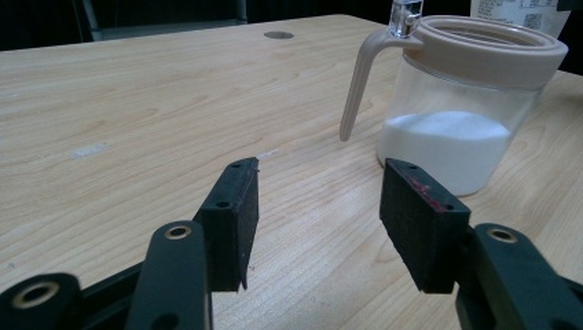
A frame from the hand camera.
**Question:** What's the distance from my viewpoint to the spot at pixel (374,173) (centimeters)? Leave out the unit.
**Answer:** 21

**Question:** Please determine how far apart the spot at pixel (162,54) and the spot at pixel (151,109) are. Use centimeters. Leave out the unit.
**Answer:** 15

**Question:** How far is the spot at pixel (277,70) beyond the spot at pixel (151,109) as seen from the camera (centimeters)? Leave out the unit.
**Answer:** 9

